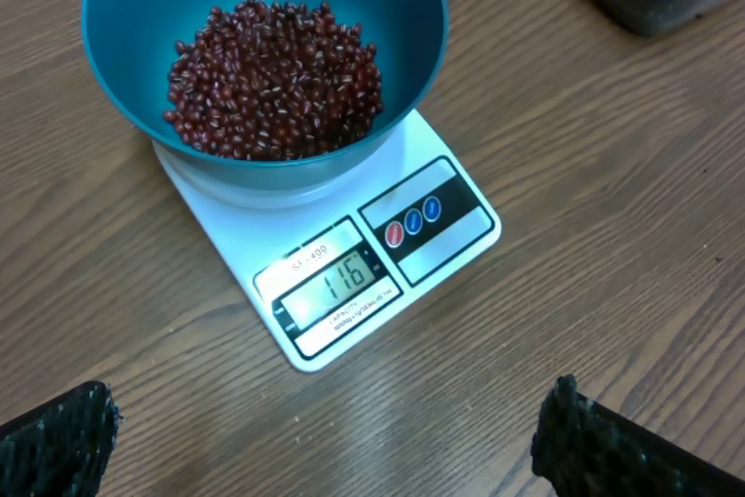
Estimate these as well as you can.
sideways offset the display @ <324, 291> vs gripper
[cm] Return JSON. Use signs: + is left.
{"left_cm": 0.5}
Is my end effector aligned on the scale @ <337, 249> inside 2 cm? Return JSON.
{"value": false}
What's the approach-axis offset to the display @ <324, 291> from the fingertips? [cm] Return JSON.
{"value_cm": 14.5}
Report the distance the scale lies ahead of the fingertips along the gripper's heading. [cm] Return JSON.
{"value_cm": 16.1}
Guess how far the blue bowl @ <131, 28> is from the lens. [cm] Return JSON.
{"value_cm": 22.6}
